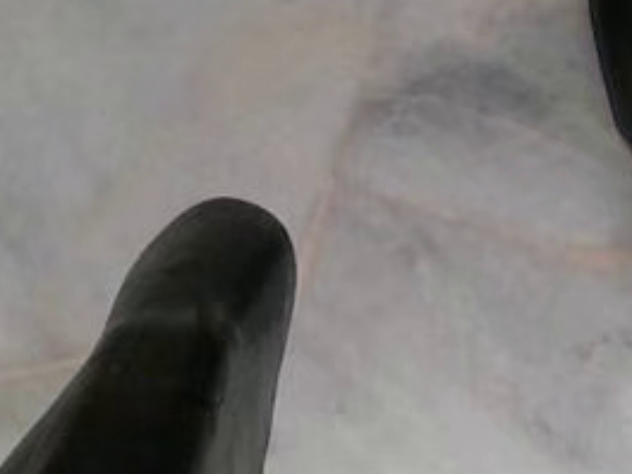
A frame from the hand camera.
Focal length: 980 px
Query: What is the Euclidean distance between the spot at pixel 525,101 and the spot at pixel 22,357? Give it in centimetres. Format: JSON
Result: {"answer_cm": 29.7}
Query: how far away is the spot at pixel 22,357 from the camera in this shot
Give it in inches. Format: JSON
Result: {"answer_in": 21.2}
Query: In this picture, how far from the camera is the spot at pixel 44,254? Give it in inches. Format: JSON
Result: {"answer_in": 20.7}
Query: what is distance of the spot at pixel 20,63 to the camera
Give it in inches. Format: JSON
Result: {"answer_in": 19.9}
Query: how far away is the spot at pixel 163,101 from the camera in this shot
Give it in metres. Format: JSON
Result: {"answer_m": 0.494}
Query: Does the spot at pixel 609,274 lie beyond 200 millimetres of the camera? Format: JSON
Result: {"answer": true}
